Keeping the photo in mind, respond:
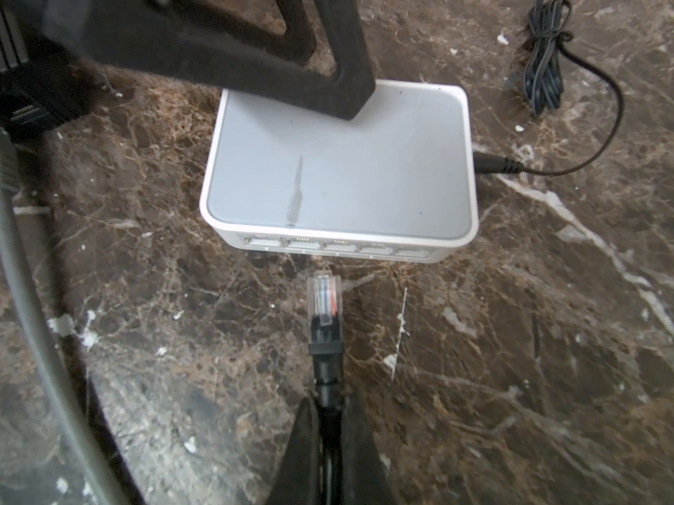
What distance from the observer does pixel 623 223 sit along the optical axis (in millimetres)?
135

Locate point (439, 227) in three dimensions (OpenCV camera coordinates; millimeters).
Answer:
(38, -9, 105)

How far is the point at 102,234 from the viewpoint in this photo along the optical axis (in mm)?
120

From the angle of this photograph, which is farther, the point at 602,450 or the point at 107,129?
the point at 107,129

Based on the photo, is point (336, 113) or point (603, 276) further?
point (603, 276)

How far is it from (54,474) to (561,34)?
28.2 cm

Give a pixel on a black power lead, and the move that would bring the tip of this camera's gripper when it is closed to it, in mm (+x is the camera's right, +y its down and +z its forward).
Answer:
(496, 166), offset (78, -88, 40)

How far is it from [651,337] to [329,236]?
0.462ft

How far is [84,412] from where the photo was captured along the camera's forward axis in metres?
0.102

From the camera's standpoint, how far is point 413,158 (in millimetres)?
112

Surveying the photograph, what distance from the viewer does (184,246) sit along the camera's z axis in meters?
0.120

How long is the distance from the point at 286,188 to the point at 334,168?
0.020m

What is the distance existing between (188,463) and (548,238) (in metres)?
0.170

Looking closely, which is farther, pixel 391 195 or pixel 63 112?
pixel 63 112

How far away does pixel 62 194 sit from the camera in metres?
0.123

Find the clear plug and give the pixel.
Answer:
(324, 297)

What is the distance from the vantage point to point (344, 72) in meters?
0.094

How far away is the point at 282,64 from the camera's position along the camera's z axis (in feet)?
0.276

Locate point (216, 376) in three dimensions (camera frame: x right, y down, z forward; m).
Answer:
(-0.046, 0.044, 0.108)

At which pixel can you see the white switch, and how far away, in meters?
[338, 166], 0.110 meters
